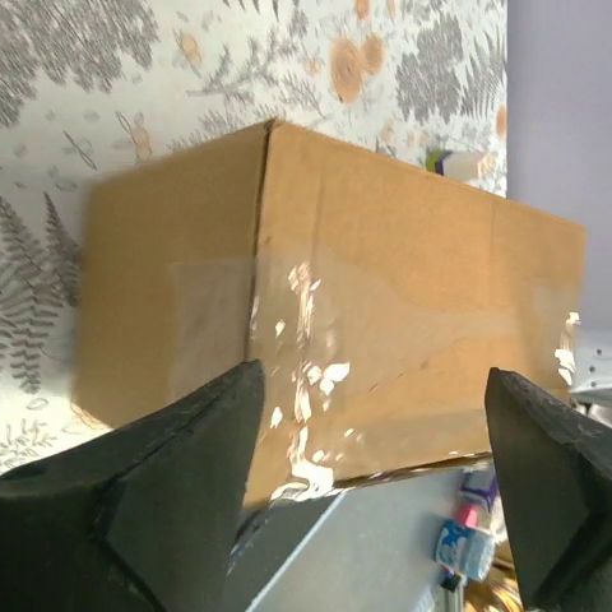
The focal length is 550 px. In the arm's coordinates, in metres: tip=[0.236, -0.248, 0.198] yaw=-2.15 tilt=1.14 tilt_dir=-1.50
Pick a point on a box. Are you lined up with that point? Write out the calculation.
Box: pixel (288, 251)
Going straight down, the gripper lands at: (283, 359)
Offset right in the picture: about 0.006 m
Offset up in the picture: about 0.031 m
Picture right, in the arm's axes = (cos(yaw), sin(yaw)) = (cos(-2.15), sin(-2.15)) = (-0.547, -0.837)
Picture up, in the arm's axes = (-sin(yaw), cos(yaw)) = (0.837, -0.547)
Move = offset right * picture right + offset up * picture up = 0.006 * (-0.547, -0.837) + 0.031 * (0.837, -0.547) = (0.023, -0.022) m
New position = tip + move = (0.236, -0.248) + (0.023, -0.022) = (0.259, -0.270) m
Distance to move = sqrt(0.023^2 + (-0.022)^2) = 0.032 m
Lined up (within 0.02 m)? 0.032 >= 0.02, so no
